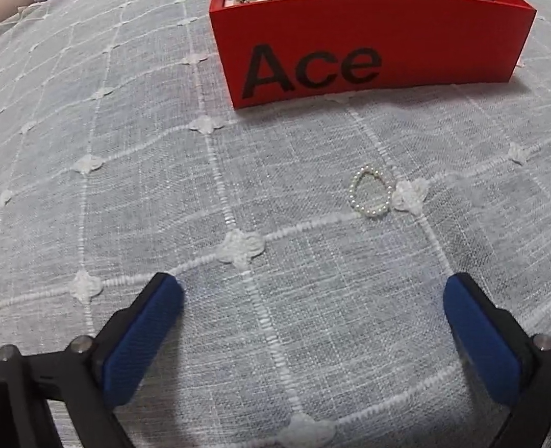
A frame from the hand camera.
pixel (x=338, y=114) further than 30 cm from cam
(Y/N)
N
pixel (x=492, y=418) further than 13 cm from cam
(Y/N)
N
pixel (x=344, y=373) further than 5 cm from cam
(Y/N)
Y
pixel (x=336, y=162) further than 5 cm from cam
(Y/N)
Y
